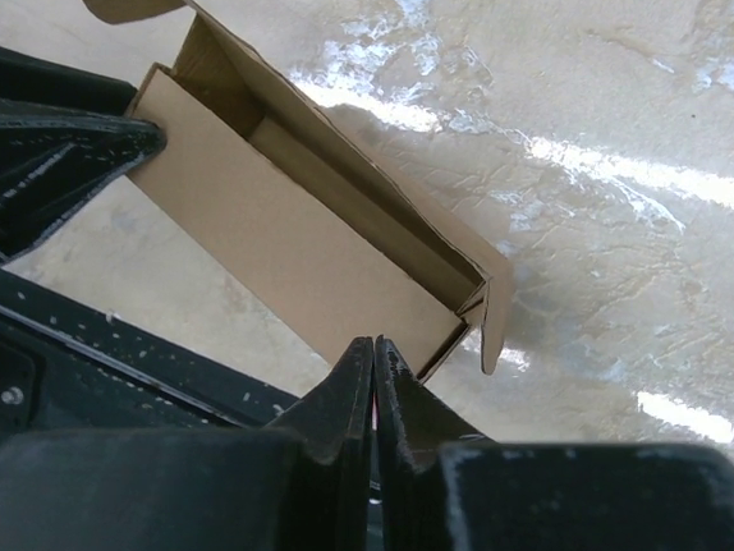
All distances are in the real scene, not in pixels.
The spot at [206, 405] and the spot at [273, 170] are 20.3 cm apart.
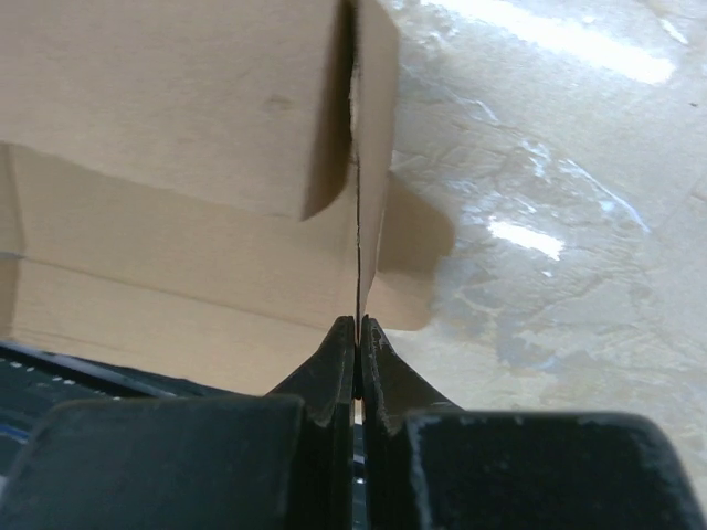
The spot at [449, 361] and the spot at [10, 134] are 19.6 cm apart.
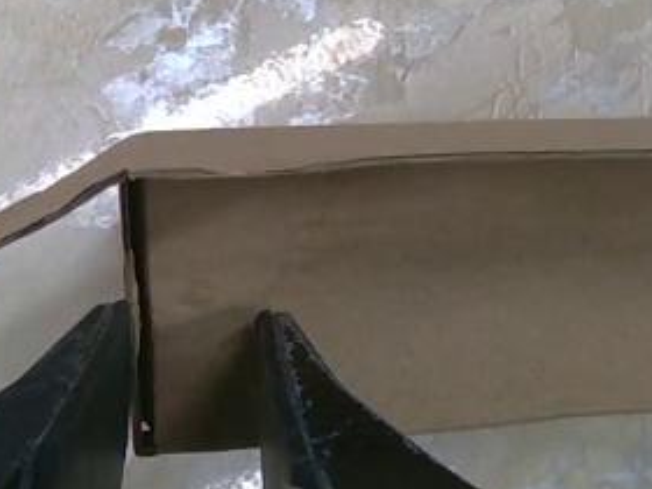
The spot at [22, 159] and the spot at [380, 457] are 17.1 cm apart.
